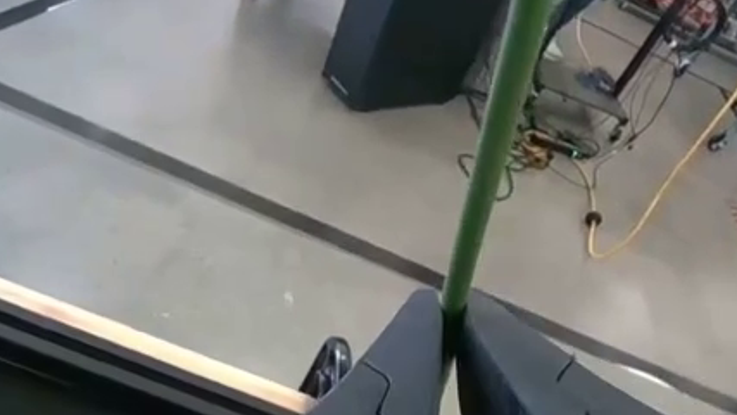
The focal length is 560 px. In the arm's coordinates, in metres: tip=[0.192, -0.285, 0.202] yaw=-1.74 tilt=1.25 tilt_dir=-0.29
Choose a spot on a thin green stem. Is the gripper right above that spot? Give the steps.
Thin green stem: at (503, 108)
Going straight down, the gripper lands at: (458, 318)
Error right in the image ≈ -0.011 m (as if seen from straight overhead; perspective puts the point's pixel right of the landing spot)
Error up in the image ≈ 0.004 m
Image right, in the arm's axes = (cos(yaw), sin(yaw)) = (cos(-1.74), sin(-1.74)) = (-0.168, -0.986)
Image up, in the arm's axes = (-sin(yaw), cos(yaw)) = (0.986, -0.168)
Move = error right * image right + error up * image up = -0.011 * (-0.168, -0.986) + 0.004 * (0.986, -0.168) = (0.006, 0.010) m
Target = tip + move = (0.192, -0.285) + (0.006, 0.010) = (0.198, -0.275) m
Length of the move = sqrt(0.006^2 + 0.010^2) = 0.012 m
Lined up (within 0.02 m)? 0.012 < 0.02, so yes
